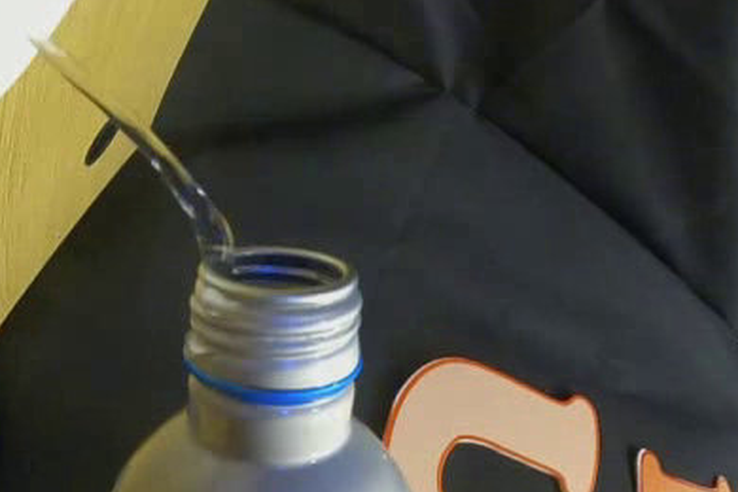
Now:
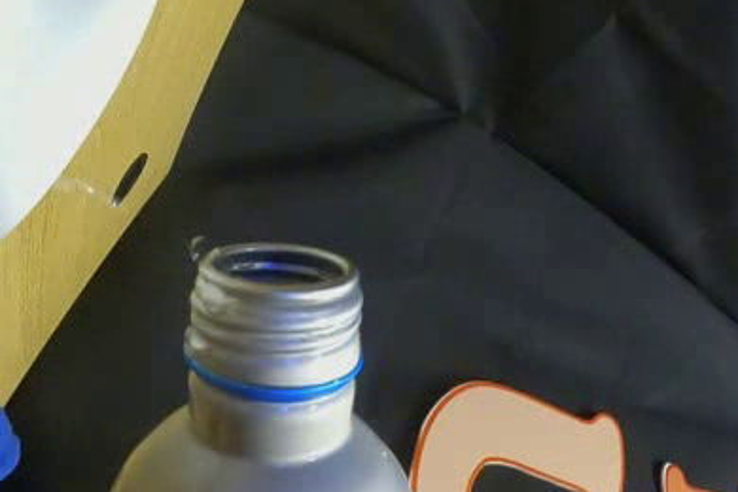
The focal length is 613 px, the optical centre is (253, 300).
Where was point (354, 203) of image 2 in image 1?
[332, 176]
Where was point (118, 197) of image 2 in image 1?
[89, 160]
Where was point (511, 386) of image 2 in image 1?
[485, 364]
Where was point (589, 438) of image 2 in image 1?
[564, 420]
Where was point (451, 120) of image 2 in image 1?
[433, 96]
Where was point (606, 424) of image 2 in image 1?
[581, 407]
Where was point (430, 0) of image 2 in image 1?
out of view
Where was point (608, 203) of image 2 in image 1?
[589, 185]
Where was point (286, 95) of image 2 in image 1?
[267, 65]
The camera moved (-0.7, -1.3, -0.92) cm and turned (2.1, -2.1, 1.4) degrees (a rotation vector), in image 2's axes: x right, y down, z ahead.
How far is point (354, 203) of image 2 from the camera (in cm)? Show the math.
Same point in image 1: (332, 176)
Lens distortion: too large to triangulate
Depth ≈ 70.5 cm
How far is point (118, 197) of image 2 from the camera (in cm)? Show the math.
Same point in image 1: (89, 160)
Lens distortion: too large to triangulate
Depth ≈ 51.5 cm
